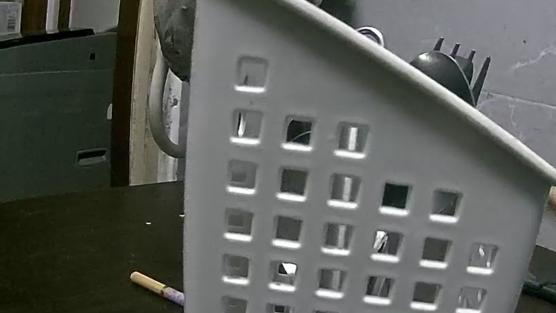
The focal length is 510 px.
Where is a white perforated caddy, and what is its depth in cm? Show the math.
Position in the image: (362, 220)
Edges: (185, 219), (536, 237)
Apparent span = sqrt((536 - 185)^2 + (237 - 219)^2) = 351 px
Physical span: about 6.2 cm
Depth = focal length * physical span / apparent span = 510 * 6.2 / 351 = 9.0 cm
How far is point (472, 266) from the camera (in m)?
0.087
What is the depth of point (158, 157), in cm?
79.6
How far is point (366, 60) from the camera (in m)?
0.077
